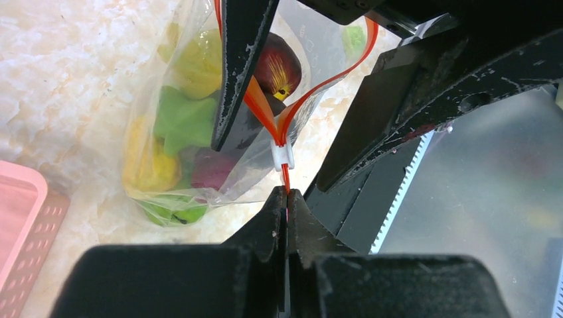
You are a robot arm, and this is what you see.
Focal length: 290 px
Tell me the distance from the viewpoint to the spot at pixel column 329, row 138. A rough figure will do. Don't use digits.
=> Forty-two centimetres.
depth of the spot at pixel column 27, row 154
A rough figure will do. Don't use digits.
=> Twenty-nine centimetres.
Find the depth of the spot at pixel column 58, row 96. A rough figure will do. Don't use digits.
=> Thirty-one centimetres.
